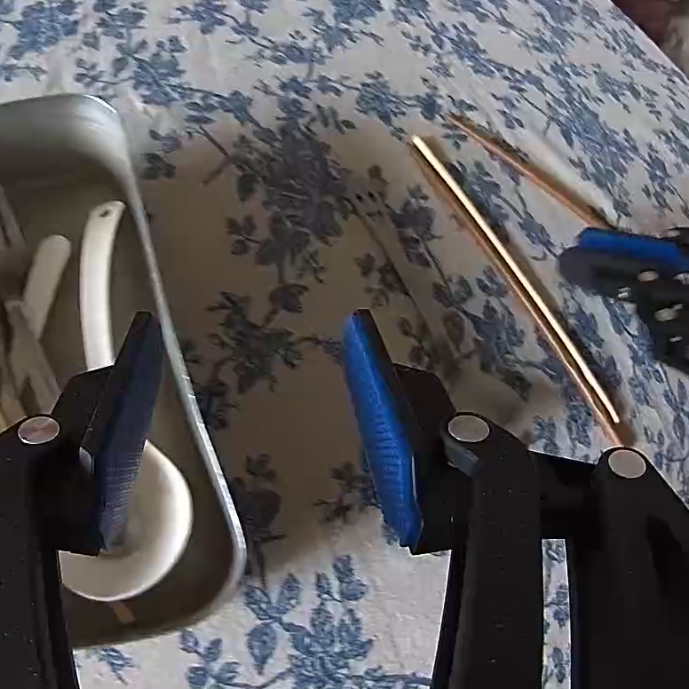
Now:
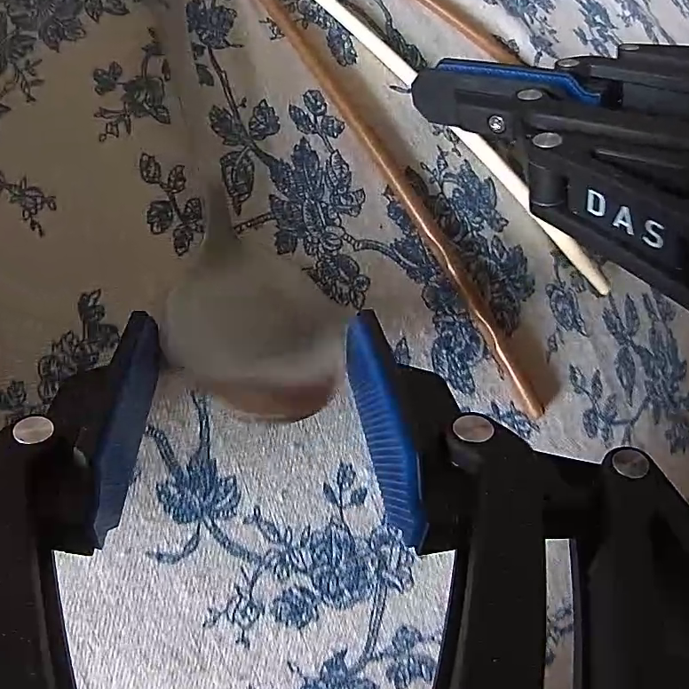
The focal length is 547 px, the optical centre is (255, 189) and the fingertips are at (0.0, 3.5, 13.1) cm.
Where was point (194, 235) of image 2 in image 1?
[435, 366]
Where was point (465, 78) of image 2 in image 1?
[599, 256]
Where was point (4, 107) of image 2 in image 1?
[303, 287]
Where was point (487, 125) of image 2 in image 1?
[616, 293]
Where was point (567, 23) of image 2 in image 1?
[636, 183]
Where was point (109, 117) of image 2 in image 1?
[374, 293]
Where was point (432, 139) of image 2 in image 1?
[558, 291]
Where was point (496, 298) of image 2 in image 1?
[600, 388]
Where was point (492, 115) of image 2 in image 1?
[621, 287]
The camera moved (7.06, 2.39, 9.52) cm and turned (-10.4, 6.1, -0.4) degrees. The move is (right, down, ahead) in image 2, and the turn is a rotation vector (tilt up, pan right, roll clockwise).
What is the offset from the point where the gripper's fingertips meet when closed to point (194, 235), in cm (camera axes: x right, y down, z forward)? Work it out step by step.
Match in image 1: (435, 366)
Lens distortion: too large to triangulate
Estimated depth: about 14.4 cm
Right of the camera = (x - centre x) * depth / focal length = (194 - 255) * 14.4 / 547 = -1.6 cm
Down from the camera = (y - centre y) * depth / focal length = (235 - 189) * 14.4 / 547 = 1.2 cm
From the fingertips = (right, down, depth) - fingertips = (-1.6, 1.2, 14.4) - (0.0, 3.5, 13.1) = (-1.6, -2.3, 1.3) cm
If I closed now, would that point be between the fingertips? no
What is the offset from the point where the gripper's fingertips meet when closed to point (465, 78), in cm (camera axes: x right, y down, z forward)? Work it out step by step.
Match in image 1: (599, 256)
Lens distortion: too large to triangulate
Estimated depth: about 15.7 cm
Right of the camera: about 6.5 cm
Down from the camera: about -3.4 cm
From the fingertips = (right, down, depth) - fingertips = (6.5, -3.4, 15.7) - (0.0, 3.5, 13.1) = (6.5, -6.9, 2.6) cm
If I closed now, would that point be between the fingertips? no
